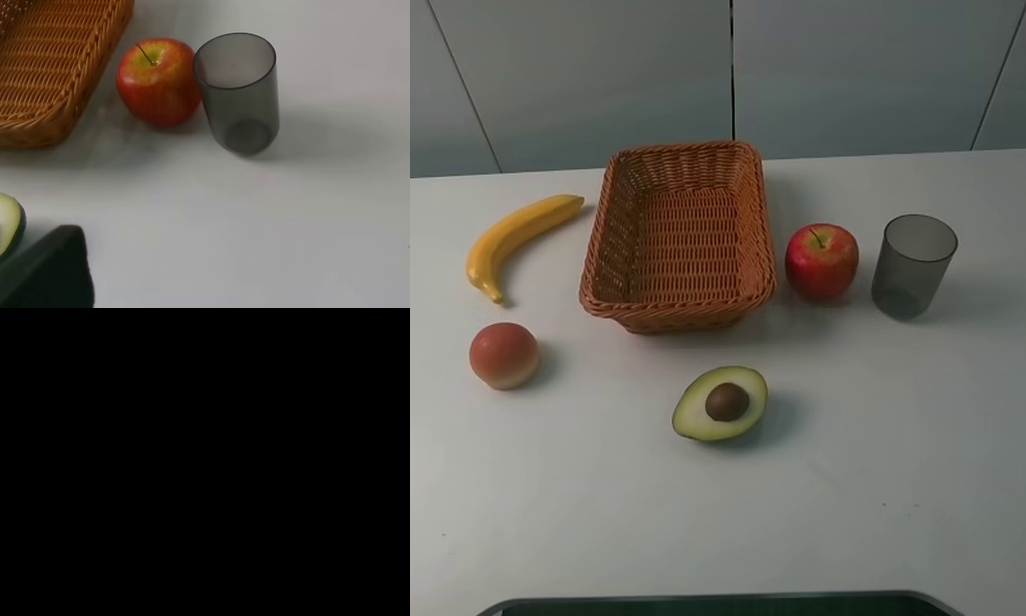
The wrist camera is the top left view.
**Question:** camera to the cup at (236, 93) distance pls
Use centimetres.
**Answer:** 38.7 cm

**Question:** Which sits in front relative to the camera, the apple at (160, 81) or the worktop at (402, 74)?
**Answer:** the apple

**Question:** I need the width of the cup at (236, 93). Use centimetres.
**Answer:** 6.2 cm

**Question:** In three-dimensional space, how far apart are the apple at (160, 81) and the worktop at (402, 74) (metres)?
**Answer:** 0.242 m

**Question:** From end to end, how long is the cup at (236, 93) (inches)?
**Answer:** 4.3 in

